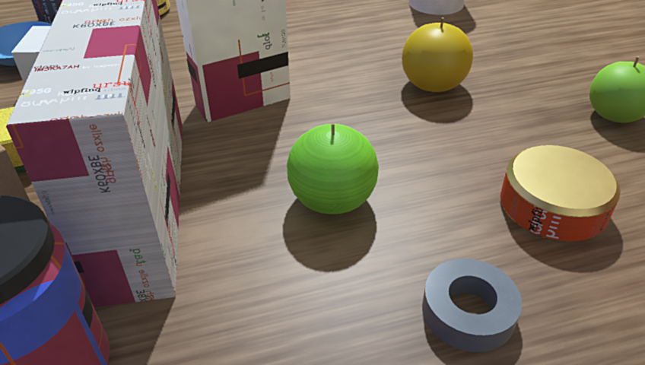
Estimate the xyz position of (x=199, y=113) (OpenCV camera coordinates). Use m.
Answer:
(-0.125, -0.070, 0.569)

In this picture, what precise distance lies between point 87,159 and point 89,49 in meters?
0.08

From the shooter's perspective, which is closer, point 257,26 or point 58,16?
point 58,16

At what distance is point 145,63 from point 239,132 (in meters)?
0.17

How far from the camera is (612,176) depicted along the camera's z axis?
0.44 meters

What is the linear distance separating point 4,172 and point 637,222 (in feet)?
1.60

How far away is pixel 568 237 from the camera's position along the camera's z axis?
0.42 m

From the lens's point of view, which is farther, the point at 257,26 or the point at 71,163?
the point at 257,26

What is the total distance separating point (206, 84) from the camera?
0.53 m

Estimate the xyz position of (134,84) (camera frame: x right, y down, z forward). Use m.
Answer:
(-0.112, -0.058, 0.332)

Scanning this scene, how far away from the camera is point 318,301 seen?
0.39m

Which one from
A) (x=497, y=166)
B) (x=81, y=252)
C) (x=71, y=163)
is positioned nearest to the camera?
(x=71, y=163)

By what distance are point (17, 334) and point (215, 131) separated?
0.993 ft

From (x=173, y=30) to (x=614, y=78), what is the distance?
509 mm

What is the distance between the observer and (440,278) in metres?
0.38

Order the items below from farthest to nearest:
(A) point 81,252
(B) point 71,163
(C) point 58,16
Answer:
(C) point 58,16 → (A) point 81,252 → (B) point 71,163

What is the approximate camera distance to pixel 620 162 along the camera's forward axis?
1.662 ft

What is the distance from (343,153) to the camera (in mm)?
416

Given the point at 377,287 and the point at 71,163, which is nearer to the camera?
the point at 71,163

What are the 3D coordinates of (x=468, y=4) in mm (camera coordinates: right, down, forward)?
(199, -242, 765)

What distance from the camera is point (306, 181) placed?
419 millimetres

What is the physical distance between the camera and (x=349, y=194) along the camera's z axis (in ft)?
1.38

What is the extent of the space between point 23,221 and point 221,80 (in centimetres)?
28.2
